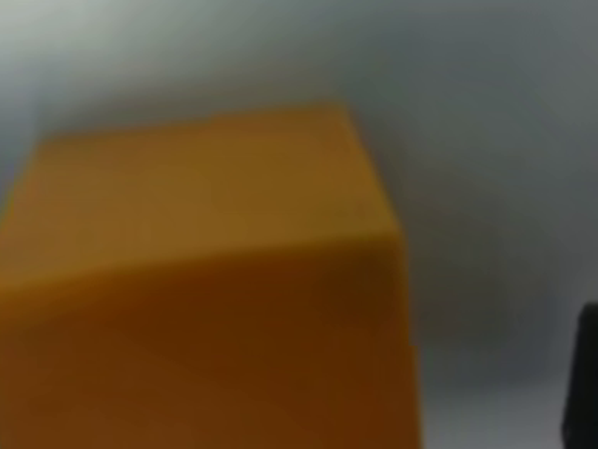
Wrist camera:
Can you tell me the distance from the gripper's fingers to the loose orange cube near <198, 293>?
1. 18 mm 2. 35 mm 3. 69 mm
2. 35 mm
